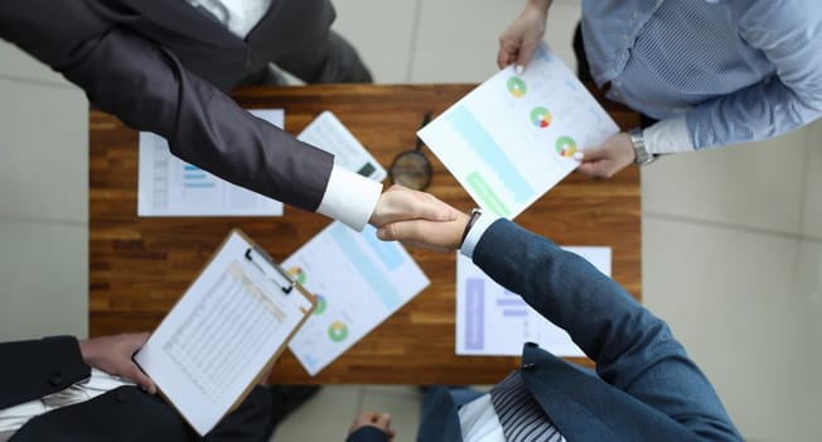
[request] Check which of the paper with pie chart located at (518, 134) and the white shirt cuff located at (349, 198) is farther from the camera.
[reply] the paper with pie chart
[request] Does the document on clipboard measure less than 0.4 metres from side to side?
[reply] yes
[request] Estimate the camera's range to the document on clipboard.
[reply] around 1.58 metres
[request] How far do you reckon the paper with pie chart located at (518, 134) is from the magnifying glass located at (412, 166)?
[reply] around 0.20 metres
